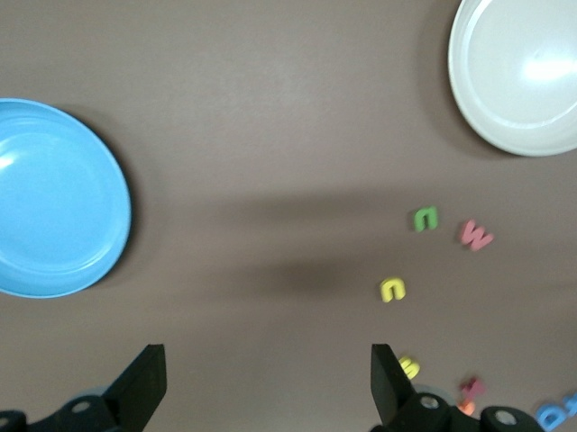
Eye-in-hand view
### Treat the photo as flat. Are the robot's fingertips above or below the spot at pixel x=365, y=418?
Above

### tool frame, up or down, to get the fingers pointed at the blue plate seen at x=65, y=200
Up

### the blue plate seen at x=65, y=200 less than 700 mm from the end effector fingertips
Yes

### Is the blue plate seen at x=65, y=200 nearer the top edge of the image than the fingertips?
Yes

